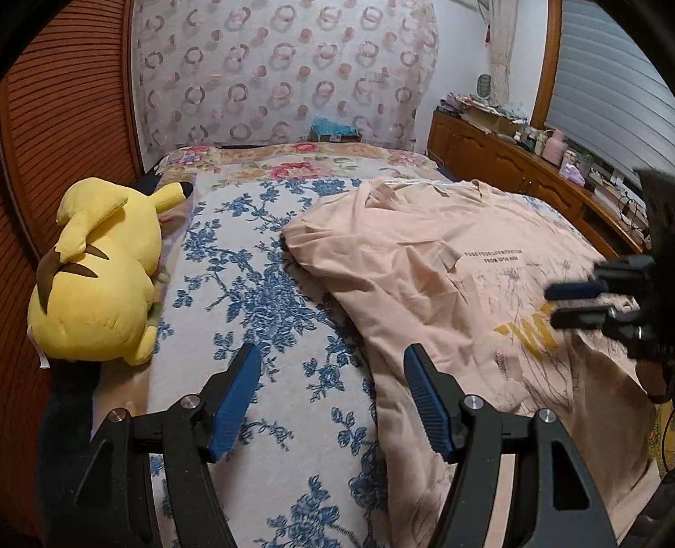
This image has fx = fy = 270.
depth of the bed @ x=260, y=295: 19.7 centimeters
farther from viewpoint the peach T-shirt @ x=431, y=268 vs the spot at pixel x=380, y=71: the spot at pixel x=380, y=71
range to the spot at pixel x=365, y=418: 13.8 centimeters
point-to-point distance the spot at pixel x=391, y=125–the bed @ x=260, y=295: 217.6 centimeters
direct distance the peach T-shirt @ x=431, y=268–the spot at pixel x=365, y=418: 12.0 centimeters
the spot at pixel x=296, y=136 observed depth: 184.4 centimeters
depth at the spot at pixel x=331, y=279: 19.6 centimeters
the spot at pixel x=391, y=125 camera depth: 193.2 centimeters
